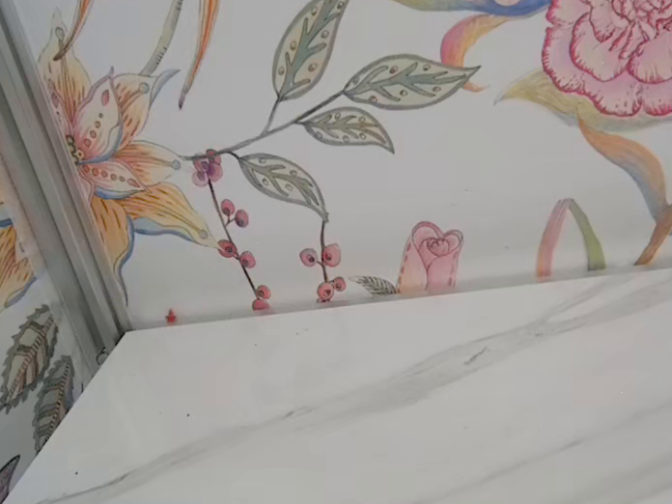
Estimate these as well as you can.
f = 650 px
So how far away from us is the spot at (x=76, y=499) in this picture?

Somewhere near 0.340 m.

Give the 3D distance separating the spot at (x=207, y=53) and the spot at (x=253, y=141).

roughly 0.063 m

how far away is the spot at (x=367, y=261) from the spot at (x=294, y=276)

Just about 0.061 m.

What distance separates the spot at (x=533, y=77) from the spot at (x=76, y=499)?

They're about 0.377 m apart.

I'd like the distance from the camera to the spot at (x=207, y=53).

Its depth is about 0.477 m.

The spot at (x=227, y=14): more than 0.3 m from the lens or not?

yes

